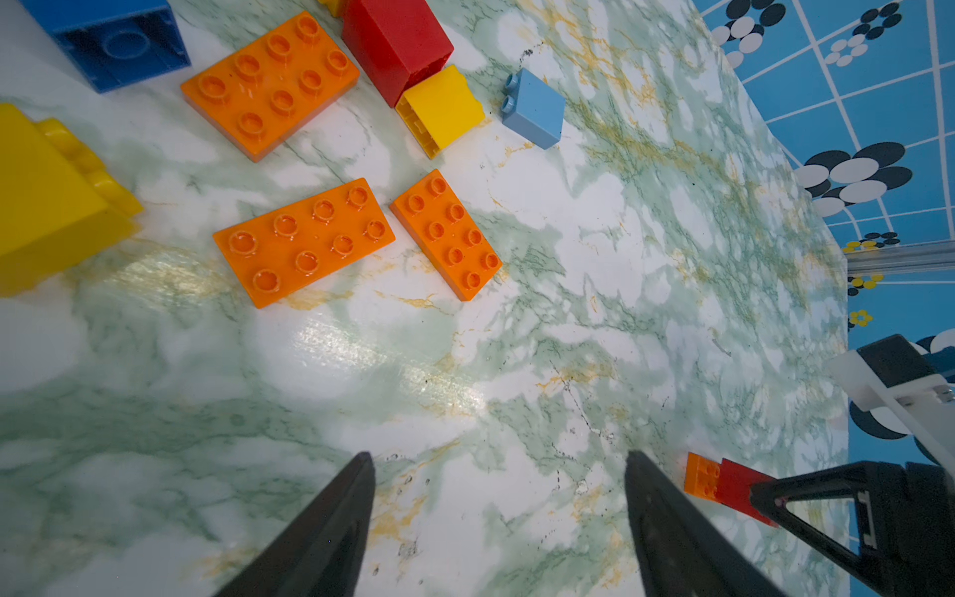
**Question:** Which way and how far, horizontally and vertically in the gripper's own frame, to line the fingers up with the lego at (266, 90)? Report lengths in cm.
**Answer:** 9.7 left, 9.2 up

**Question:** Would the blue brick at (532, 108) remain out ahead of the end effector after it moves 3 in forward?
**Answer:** Yes.

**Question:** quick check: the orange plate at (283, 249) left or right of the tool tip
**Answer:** left

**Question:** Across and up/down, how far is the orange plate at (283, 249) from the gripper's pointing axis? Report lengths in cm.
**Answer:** 9.0 left, 3.5 up

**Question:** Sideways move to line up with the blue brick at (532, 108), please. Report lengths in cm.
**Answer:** 2.6 right

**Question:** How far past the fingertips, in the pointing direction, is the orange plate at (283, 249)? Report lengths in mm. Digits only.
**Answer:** 71

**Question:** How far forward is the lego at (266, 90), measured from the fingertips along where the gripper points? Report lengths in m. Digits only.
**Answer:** 0.100

